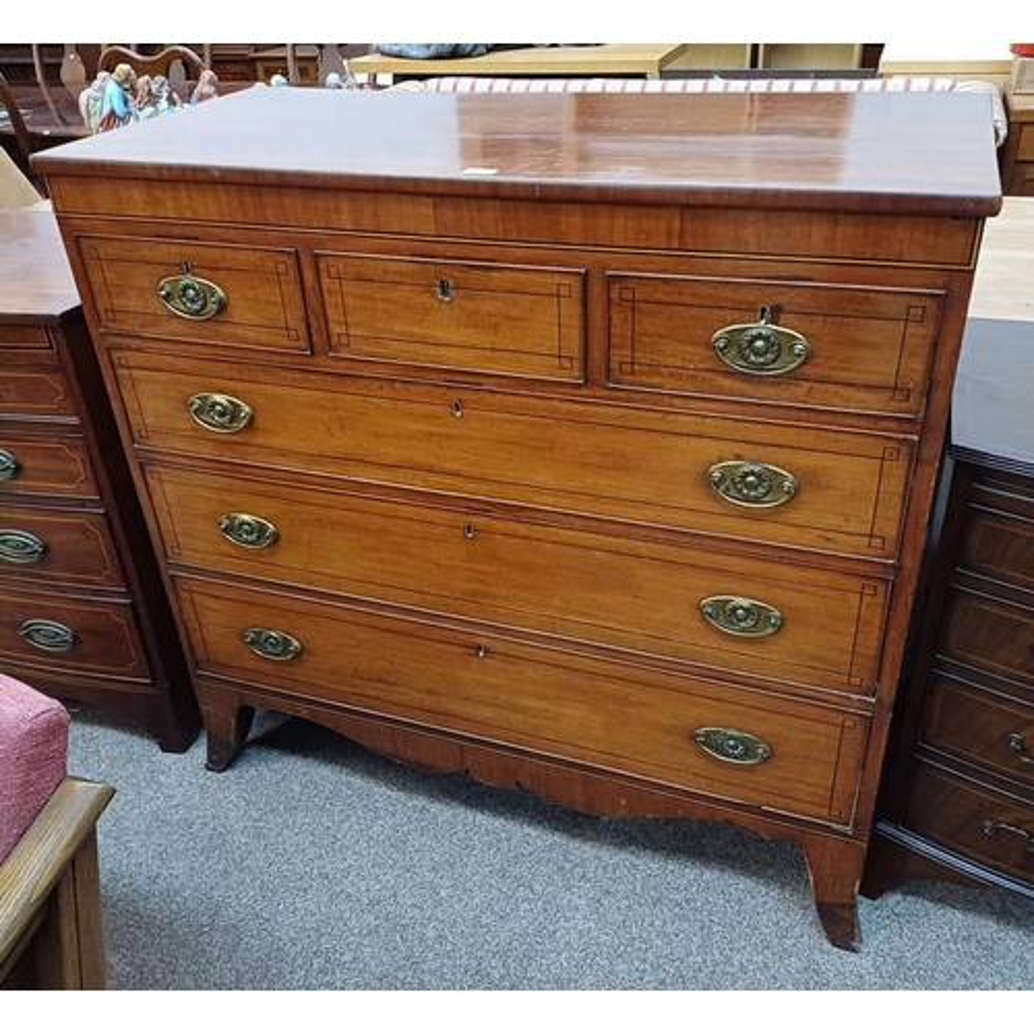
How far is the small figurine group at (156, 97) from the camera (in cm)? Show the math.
Edge pixels: (80, 111), (211, 70)
Physical size ≈ 36.0 cm
Size in pixels = √((211 - 80)² + (111 - 70)²) = 137 px
Focal length ≈ 1000 px
Depth = focal length · physical size / size in pixels = 1000 · 36.0 / 137 = 262.8 cm
